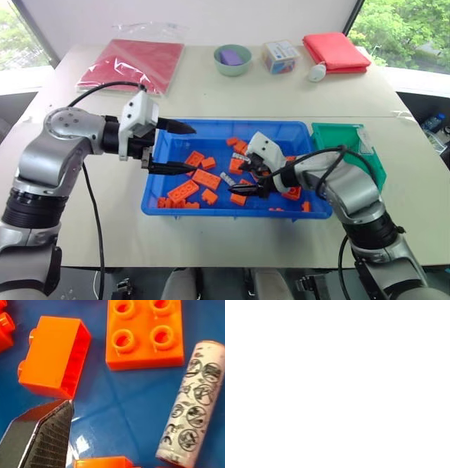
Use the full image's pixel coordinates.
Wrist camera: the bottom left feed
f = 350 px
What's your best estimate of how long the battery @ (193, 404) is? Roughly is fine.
5 cm

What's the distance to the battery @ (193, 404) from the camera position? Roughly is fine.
13 cm

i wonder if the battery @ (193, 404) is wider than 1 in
No

